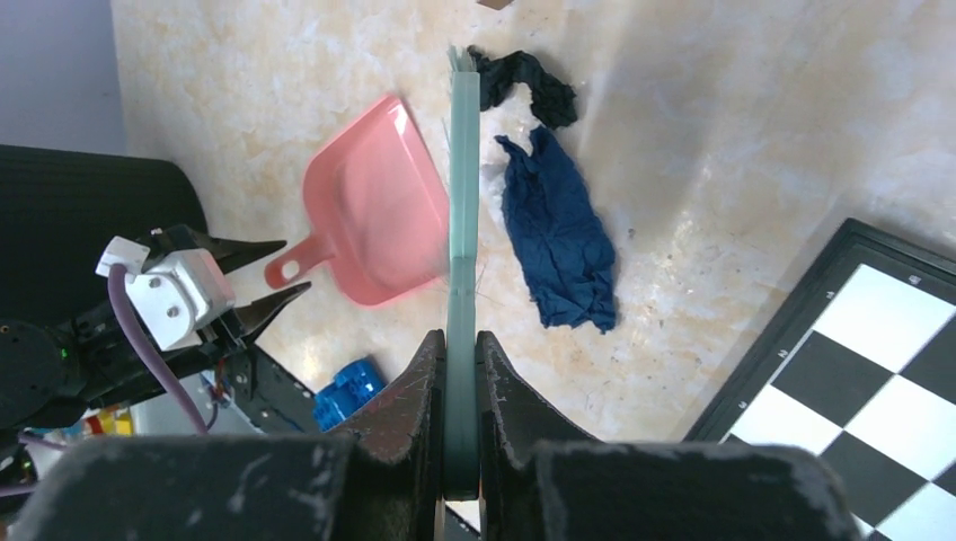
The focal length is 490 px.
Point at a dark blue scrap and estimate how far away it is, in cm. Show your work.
Location: (563, 245)
Opposite edges: (530, 155), (589, 321)
Size in pixels = sqrt((589 - 530)^2 + (321 - 155)^2) = 176 px
Real size: about 11.0 cm
Depth = focal length * real size / size in pixels = 490 * 11.0 / 176 = 30.6 cm
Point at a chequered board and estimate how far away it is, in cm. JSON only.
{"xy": [851, 395], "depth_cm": 22.2}
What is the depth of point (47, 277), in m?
0.47
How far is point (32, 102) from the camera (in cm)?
63.5
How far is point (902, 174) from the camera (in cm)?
21.0
